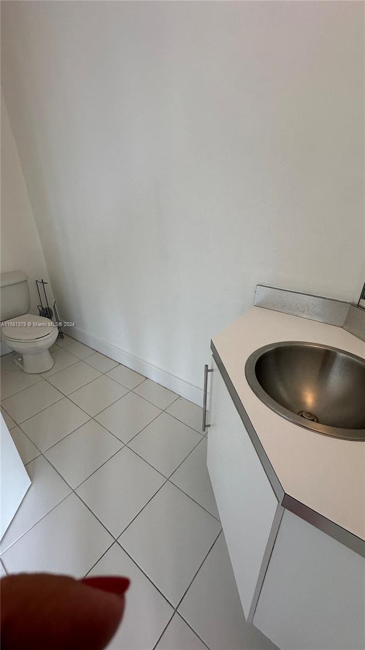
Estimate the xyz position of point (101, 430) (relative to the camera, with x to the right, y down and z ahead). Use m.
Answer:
(-0.52, 0.67, 1.70)

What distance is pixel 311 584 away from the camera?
1.89ft

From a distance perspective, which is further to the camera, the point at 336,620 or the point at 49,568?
the point at 49,568

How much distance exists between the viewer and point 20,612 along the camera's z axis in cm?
24

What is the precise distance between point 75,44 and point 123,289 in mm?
1370

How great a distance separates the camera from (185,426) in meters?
1.71

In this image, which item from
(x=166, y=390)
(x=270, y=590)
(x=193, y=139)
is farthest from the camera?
(x=166, y=390)

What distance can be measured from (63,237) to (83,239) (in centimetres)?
31

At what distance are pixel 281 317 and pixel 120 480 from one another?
3.83 ft

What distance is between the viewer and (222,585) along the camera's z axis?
102 centimetres

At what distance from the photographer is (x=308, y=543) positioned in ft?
1.76

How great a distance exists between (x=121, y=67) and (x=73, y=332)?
7.06ft

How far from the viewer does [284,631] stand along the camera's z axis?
715 mm

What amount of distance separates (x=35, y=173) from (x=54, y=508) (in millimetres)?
2377

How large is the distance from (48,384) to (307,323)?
197cm

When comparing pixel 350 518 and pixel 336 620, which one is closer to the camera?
pixel 350 518

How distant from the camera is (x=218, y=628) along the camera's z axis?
0.92m

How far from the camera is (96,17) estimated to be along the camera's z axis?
4.21 ft

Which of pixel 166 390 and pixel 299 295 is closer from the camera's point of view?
pixel 299 295

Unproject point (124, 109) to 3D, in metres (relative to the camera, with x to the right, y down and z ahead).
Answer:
(-0.31, -1.12, 1.39)

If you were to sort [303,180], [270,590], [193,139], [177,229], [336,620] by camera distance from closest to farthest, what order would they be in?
[336,620], [270,590], [303,180], [193,139], [177,229]

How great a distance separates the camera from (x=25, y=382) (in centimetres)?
216

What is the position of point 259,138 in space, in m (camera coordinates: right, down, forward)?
(0.30, -0.73, 1.04)
